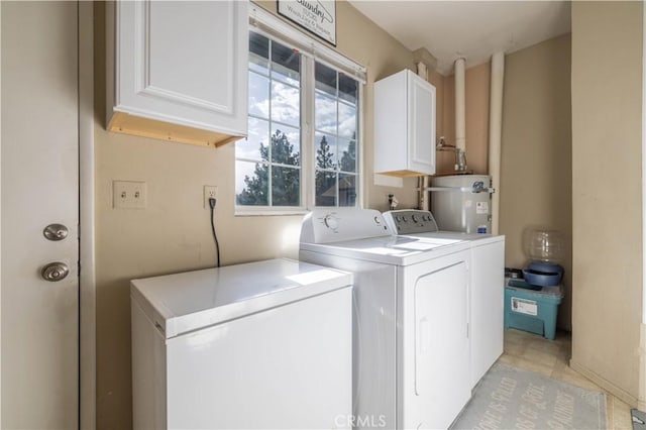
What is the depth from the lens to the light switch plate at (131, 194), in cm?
121.8
